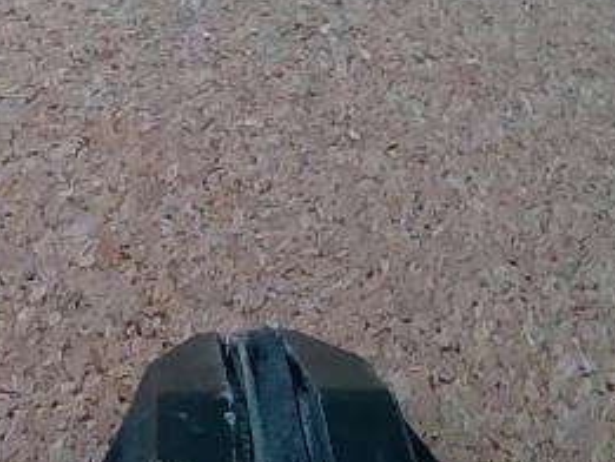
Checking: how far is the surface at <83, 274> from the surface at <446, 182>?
5.5 cm
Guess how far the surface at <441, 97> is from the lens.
15.1 cm
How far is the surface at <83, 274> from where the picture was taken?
11.4 cm
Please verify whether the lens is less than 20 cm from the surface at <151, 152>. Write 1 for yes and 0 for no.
1
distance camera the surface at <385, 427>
7.7 cm
